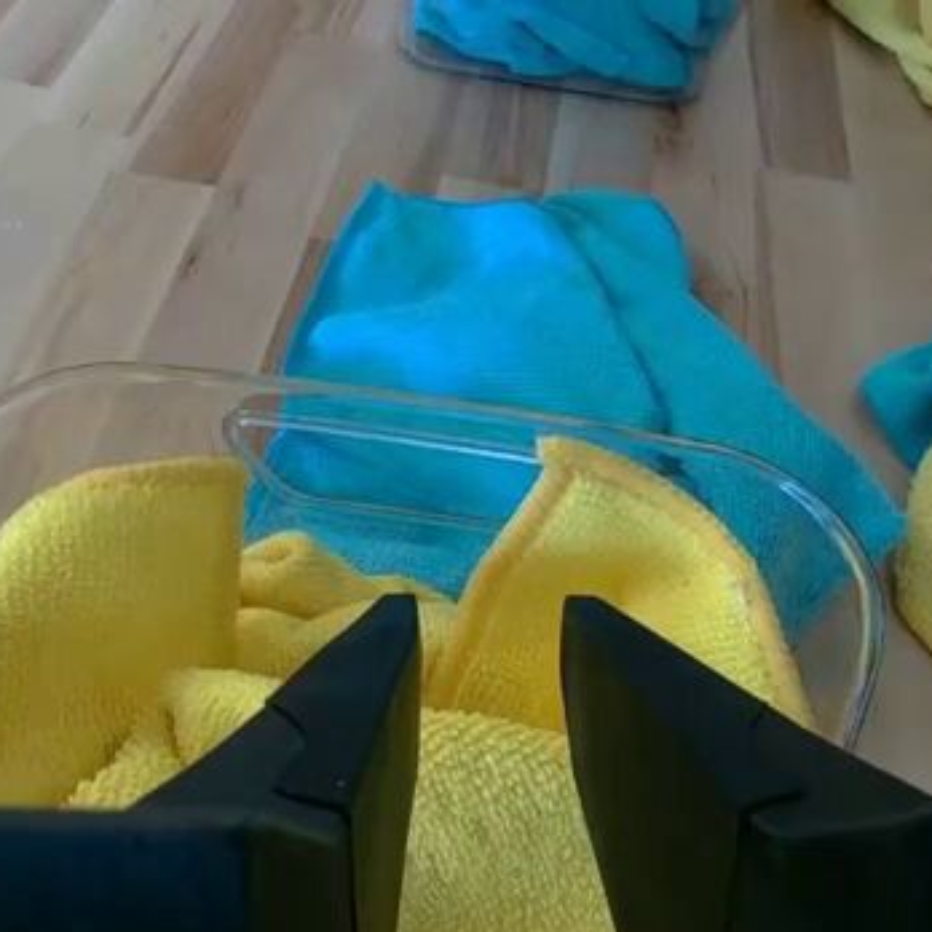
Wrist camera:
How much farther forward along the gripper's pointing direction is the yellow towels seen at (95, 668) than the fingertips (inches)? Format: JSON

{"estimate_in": 1.7}

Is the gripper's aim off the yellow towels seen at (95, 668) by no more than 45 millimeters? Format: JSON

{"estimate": false}

